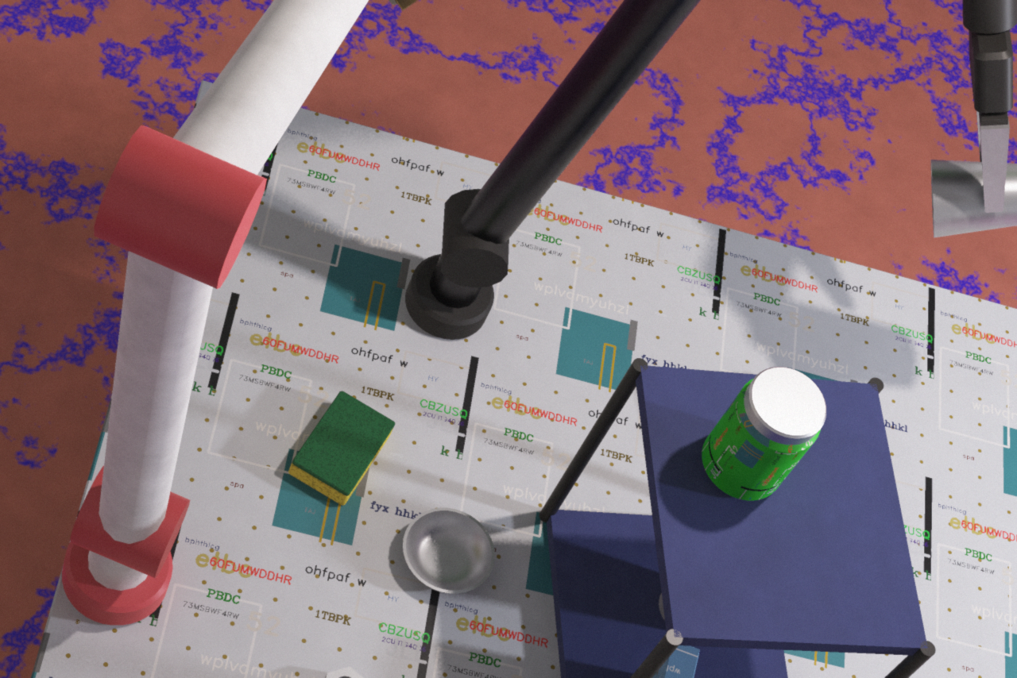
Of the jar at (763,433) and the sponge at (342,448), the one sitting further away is the sponge.
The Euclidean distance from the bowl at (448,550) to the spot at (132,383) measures 0.61 m.
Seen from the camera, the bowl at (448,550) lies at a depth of 1.98 m.
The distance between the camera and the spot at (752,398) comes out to 1.67 m.
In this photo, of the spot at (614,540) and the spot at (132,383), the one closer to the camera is the spot at (132,383).
